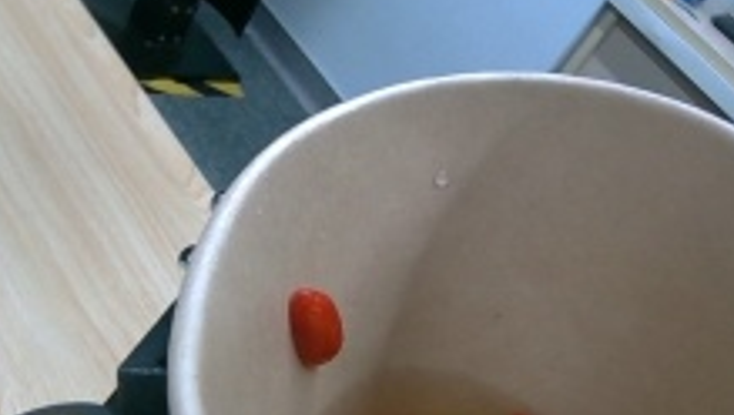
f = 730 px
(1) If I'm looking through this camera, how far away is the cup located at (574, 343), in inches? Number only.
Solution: 4.8
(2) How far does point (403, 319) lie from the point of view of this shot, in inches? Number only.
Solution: 4.7
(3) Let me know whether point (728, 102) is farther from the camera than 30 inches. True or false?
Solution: True
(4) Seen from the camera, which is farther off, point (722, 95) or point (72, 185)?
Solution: point (722, 95)
